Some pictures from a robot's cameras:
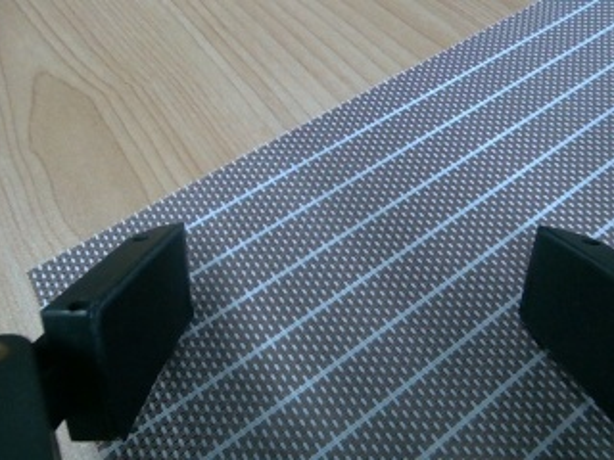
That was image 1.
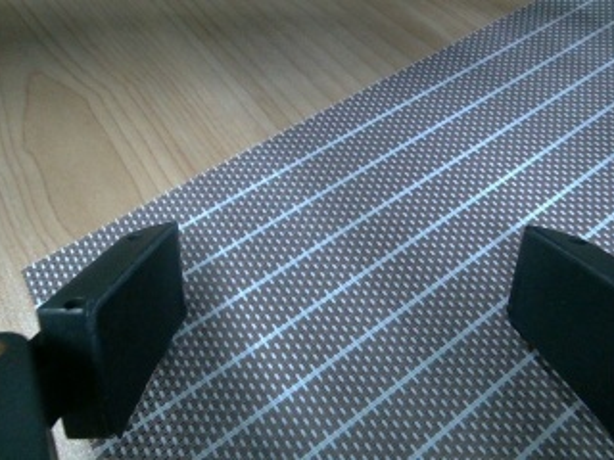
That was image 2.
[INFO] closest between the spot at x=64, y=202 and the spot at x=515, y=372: The spot at x=515, y=372
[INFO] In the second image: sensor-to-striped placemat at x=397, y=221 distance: 11.2 cm
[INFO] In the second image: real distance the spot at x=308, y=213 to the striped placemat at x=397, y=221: 2.4 cm
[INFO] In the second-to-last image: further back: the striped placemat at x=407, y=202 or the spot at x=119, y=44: The spot at x=119, y=44
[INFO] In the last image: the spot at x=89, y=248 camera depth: 11.1 cm
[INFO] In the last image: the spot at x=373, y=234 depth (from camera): 11.0 cm
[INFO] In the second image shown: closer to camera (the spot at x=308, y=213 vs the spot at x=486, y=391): The spot at x=486, y=391
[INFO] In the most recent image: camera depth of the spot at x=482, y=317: 10.0 cm
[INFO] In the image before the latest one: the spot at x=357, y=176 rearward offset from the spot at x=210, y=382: 2.4 cm
